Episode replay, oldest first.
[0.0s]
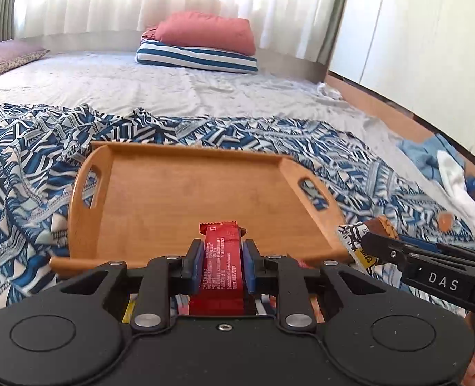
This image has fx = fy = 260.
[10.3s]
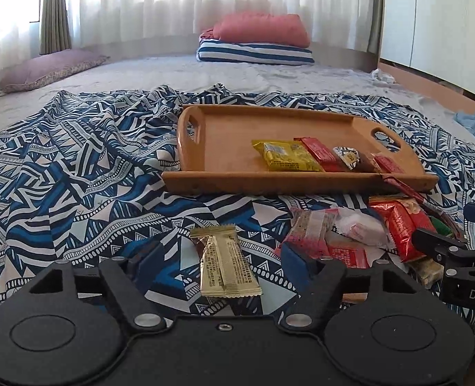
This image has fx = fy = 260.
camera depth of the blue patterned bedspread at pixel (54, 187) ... 10 inches
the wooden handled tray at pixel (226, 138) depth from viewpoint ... 15 inches
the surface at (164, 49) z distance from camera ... 57 inches
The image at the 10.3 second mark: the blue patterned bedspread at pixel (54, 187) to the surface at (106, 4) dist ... 66 inches
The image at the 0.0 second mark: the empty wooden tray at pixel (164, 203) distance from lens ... 13 inches
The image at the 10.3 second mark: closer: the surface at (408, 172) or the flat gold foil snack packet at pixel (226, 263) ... The flat gold foil snack packet at pixel (226, 263)
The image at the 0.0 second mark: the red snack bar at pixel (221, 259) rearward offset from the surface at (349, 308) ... 3 inches
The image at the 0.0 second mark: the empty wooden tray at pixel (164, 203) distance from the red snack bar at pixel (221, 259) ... 8 inches
